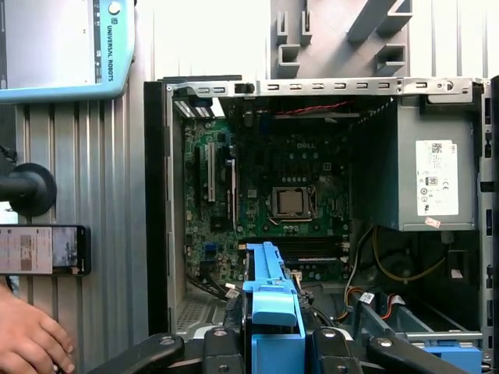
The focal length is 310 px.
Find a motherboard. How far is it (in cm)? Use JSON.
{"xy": [267, 179], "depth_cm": 45.6}
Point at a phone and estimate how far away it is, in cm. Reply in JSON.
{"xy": [49, 249], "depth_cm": 46.6}
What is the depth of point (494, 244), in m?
0.30
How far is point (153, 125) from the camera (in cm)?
30.3
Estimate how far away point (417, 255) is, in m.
0.46
